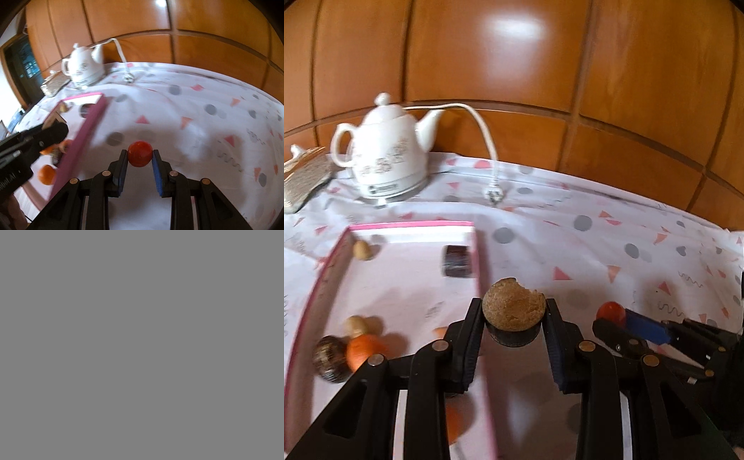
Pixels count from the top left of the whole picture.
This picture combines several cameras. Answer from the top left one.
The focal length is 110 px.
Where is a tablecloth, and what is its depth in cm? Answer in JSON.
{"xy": [195, 109], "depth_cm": 21.4}
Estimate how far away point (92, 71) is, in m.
0.350
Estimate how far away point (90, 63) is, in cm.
32.9
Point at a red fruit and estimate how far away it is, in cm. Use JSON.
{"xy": [140, 153], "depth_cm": 11.1}
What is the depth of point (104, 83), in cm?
35.9
